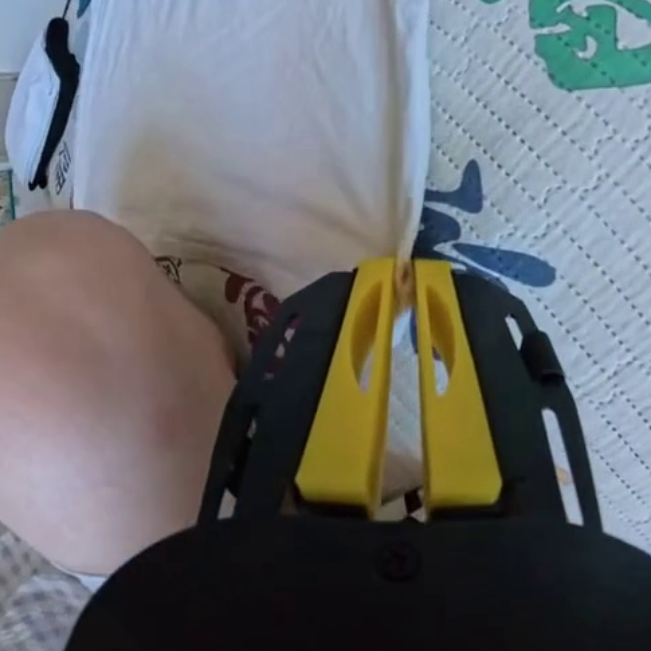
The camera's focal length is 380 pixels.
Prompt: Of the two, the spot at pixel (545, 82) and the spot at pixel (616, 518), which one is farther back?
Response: the spot at pixel (616, 518)

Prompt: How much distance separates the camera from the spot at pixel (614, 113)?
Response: about 8.8 centimetres

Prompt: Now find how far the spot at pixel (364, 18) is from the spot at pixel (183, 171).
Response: about 17.8 centimetres

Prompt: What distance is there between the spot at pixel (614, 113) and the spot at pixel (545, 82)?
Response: about 2.8 centimetres

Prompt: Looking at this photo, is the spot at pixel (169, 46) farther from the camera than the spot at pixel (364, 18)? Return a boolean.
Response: true

